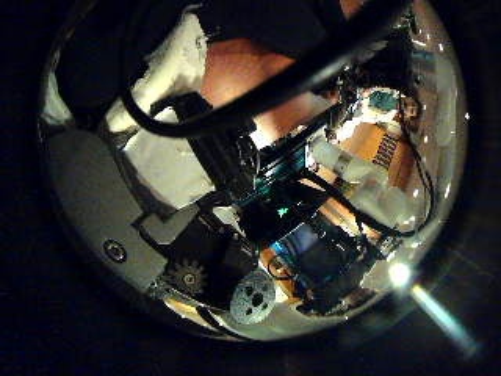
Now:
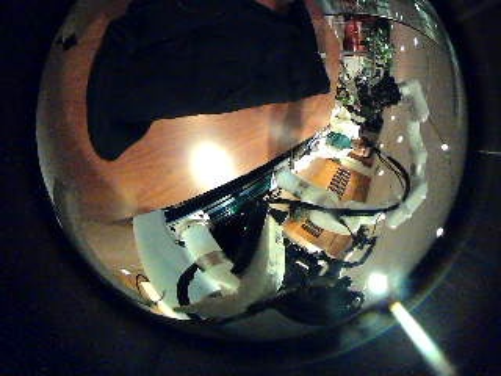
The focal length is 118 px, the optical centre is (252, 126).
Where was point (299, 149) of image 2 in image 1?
[340, 113]
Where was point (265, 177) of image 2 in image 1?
[294, 154]
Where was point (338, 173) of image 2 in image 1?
[385, 139]
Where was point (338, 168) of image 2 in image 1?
[385, 134]
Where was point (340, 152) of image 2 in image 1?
[386, 115]
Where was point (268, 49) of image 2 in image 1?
out of view
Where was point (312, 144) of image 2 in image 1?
[354, 107]
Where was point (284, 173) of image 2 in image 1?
[321, 144]
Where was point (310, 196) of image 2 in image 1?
[352, 173]
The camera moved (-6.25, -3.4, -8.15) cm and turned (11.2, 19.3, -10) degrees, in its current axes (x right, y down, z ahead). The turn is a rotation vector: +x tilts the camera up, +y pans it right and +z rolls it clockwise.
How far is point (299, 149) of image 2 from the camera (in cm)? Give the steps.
Same point in image 1: (340, 113)
Lens distortion: too large to triangulate
Depth by eye ≈ 100.9 cm
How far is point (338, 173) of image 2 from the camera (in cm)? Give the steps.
Same point in image 1: (385, 139)
Lens distortion: too large to triangulate
Depth by eye ≈ 419.7 cm
